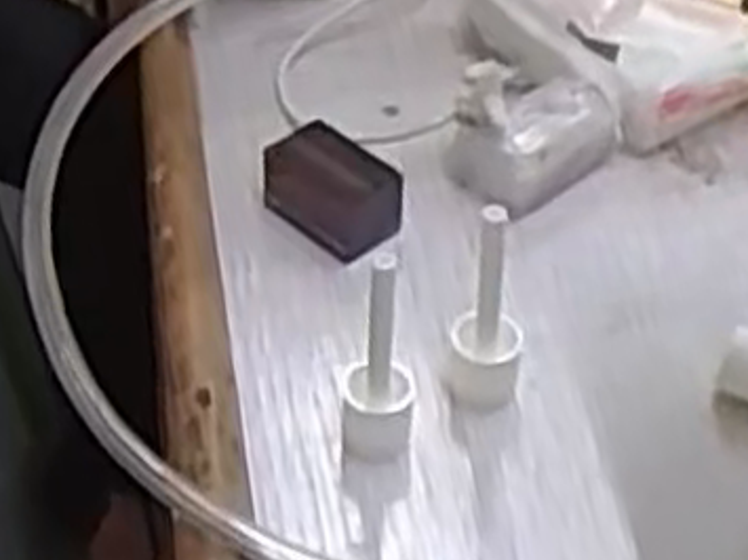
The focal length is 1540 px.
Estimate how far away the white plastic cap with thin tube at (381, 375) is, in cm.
39.3
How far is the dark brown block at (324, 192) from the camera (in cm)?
46.7
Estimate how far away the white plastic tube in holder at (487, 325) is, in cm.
40.2
